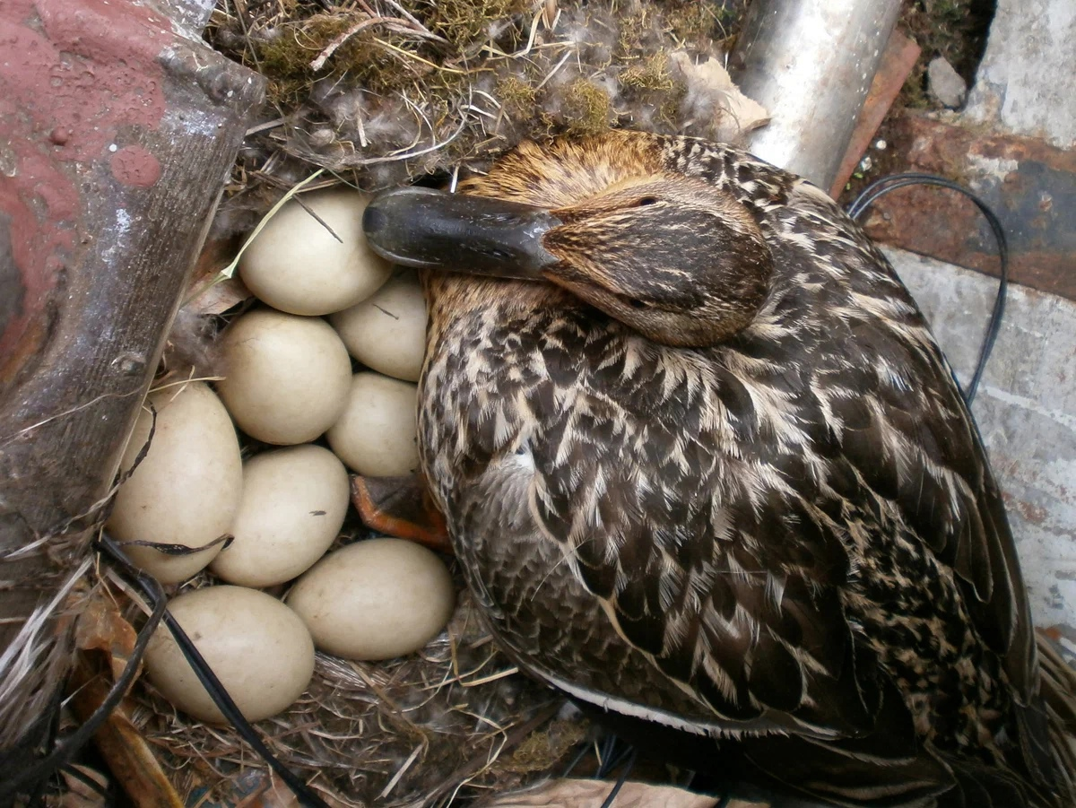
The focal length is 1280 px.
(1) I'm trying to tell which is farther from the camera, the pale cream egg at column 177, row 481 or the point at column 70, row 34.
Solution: pale cream egg at column 177, row 481
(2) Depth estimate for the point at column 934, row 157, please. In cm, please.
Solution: 48.1
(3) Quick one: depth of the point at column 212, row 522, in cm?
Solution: 37.4
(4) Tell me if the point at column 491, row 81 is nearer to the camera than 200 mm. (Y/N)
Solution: N
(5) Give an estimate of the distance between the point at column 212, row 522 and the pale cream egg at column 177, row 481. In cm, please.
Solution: 1.7
